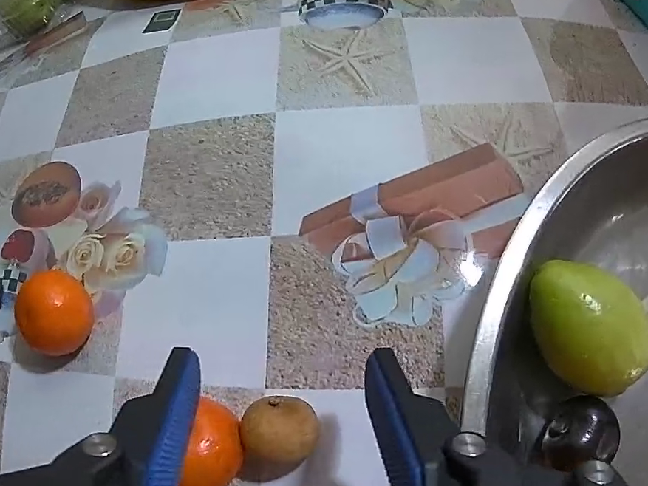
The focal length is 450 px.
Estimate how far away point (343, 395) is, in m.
0.160
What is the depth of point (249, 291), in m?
0.183
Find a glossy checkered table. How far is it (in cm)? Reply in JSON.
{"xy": [338, 150], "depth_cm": 19.6}
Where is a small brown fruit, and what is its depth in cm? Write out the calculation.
Location: (280, 436)
Edge pixels: (240, 429), (319, 432)
Span in pixels = √((319 - 240)² + (432 - 429)²) = 79 px
True span ≈ 2.6 cm
Distance from the camera = focal length × true span / span in pixels = 450 × 2.6 / 79 = 14.8 cm
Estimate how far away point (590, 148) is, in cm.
13.7
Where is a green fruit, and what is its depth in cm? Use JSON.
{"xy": [591, 337], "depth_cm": 11.7}
